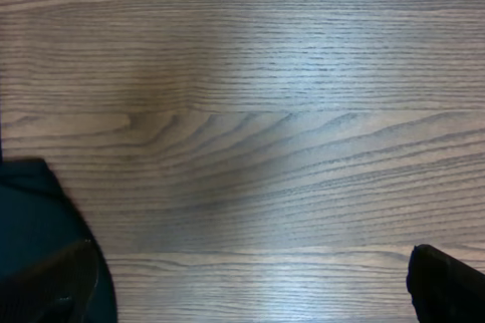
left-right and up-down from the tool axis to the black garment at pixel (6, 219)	Left: 20.3 cm / down: 10.0 cm
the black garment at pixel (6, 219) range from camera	26.4 cm
